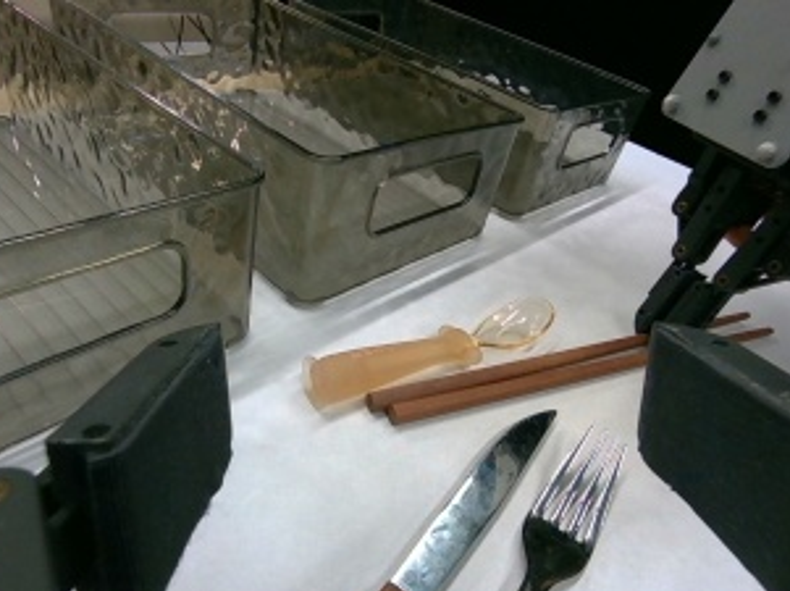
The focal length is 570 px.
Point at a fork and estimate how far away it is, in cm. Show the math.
Location: (562, 524)
Edge pixels: (527, 522), (590, 546)
Size in pixels = √((590 − 527)² + (546 − 522)²) = 67 px
True size ≈ 2.3 cm
Depth = focal length × true size / size in pixels = 570 × 2.3 / 67 = 19.6 cm
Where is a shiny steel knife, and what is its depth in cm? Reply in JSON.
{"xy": [413, 589], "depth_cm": 17.1}
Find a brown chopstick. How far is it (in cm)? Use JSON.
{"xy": [413, 411], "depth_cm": 22.6}
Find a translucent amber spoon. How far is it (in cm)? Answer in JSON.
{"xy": [342, 374], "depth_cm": 22.3}
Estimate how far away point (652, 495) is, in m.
0.221
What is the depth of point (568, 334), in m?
0.296
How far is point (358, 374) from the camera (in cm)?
22.6
